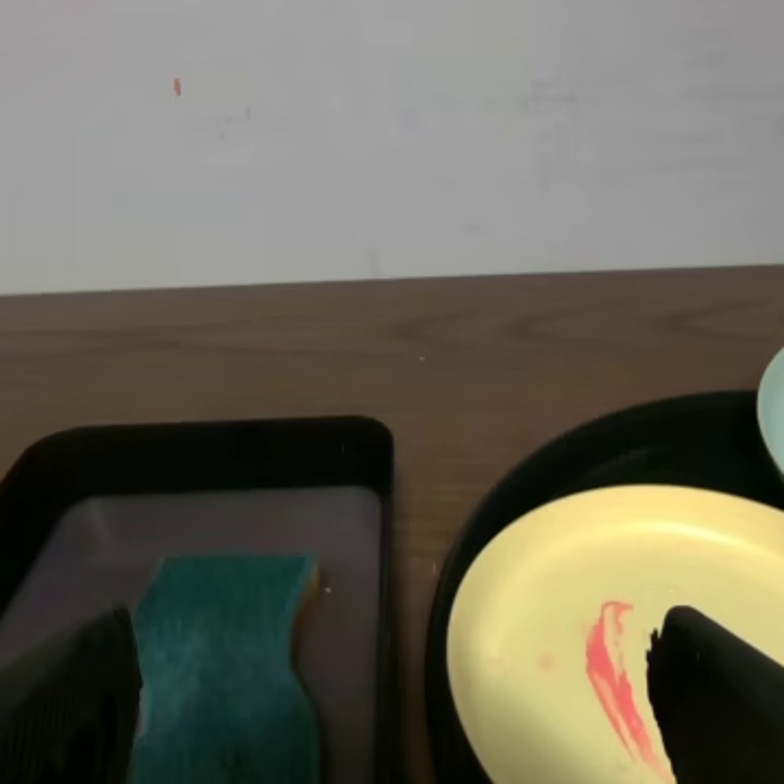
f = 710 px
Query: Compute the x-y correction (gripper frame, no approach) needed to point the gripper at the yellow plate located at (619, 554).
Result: Right by 10 cm; down by 13 cm
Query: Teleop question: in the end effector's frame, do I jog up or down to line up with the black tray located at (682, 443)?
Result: Down
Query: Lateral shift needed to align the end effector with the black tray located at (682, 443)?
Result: Right by 16 cm
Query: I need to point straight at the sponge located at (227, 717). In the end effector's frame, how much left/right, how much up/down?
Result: Left by 5 cm; down by 13 cm
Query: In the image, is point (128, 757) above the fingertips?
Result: No
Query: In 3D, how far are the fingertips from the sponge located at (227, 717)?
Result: Around 17 cm
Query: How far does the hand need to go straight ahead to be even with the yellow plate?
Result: Around 18 cm
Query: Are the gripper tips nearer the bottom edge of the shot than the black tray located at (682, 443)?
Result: Yes
